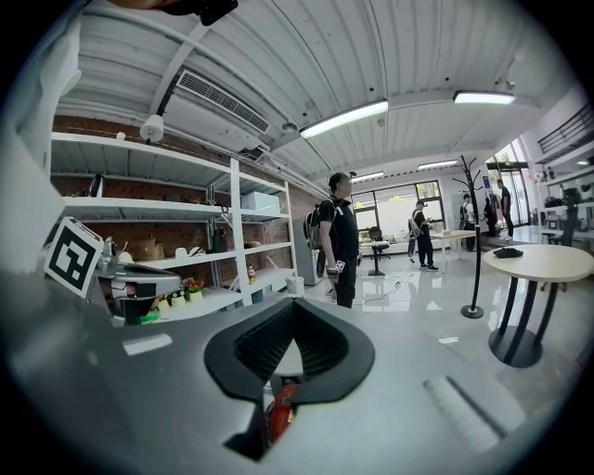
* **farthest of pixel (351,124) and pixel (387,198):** pixel (387,198)
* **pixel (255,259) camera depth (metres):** 2.15
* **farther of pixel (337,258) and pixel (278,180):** pixel (278,180)
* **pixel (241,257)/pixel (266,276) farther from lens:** pixel (266,276)
